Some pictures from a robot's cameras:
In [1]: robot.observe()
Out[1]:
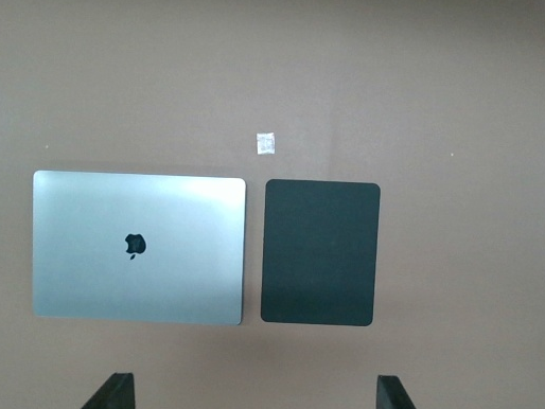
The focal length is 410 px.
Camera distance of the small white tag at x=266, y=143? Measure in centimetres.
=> That's 58.9 cm.
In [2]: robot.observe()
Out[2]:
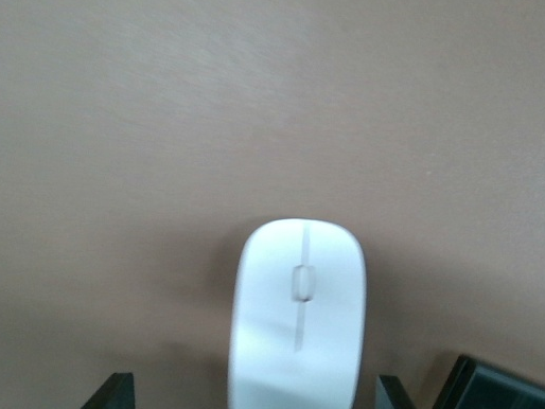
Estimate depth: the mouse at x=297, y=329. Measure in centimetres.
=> About 18.1 cm from the camera.
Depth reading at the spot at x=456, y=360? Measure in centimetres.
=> About 20.3 cm from the camera.
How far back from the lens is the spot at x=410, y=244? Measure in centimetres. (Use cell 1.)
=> About 58.3 cm.
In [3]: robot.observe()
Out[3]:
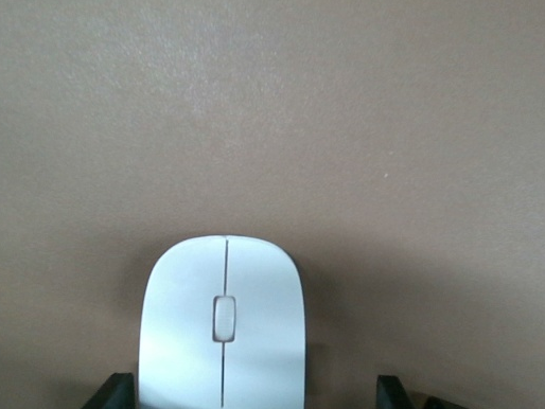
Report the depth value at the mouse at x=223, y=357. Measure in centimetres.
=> Maybe 14.0 cm.
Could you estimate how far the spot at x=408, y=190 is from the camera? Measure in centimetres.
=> 16.1 cm, roughly.
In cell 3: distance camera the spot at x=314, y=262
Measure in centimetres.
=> The spot at x=314, y=262 sits about 16.1 cm away.
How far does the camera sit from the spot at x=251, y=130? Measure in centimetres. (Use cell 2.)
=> Approximately 19.2 cm.
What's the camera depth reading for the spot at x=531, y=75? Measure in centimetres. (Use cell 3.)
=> 16.0 cm or so.
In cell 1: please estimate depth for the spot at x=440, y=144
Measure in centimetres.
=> I'd say 58.1 cm.
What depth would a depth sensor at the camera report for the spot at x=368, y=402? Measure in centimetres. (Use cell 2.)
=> Estimated at 20.5 cm.
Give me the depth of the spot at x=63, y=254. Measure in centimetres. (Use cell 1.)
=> Somewhere near 59.4 cm.
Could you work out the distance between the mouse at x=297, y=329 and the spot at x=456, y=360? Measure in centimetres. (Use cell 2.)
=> The distance is about 9.0 cm.
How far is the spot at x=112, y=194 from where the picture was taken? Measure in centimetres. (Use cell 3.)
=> Depth: 15.5 cm.
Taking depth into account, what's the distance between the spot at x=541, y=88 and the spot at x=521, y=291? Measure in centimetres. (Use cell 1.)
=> Estimated: 29.1 cm.
